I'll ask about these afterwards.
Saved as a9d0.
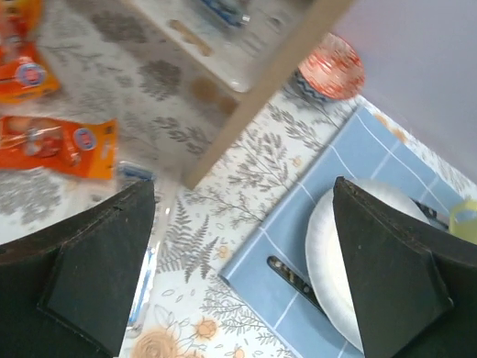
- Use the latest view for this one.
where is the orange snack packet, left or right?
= left
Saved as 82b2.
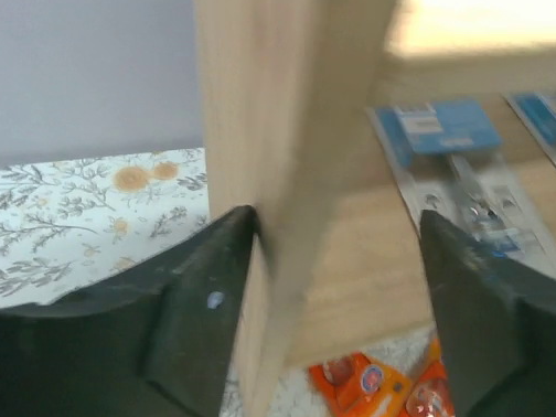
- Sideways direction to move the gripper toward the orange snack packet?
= right
